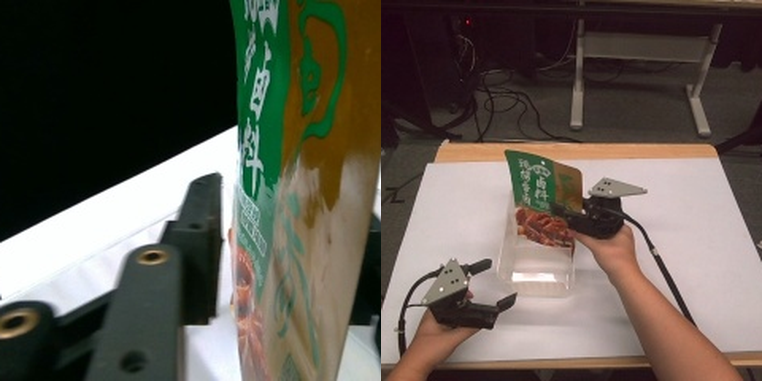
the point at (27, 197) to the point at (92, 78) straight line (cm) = 39.9
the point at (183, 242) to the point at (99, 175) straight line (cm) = 112.6
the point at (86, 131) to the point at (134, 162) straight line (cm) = 18.9
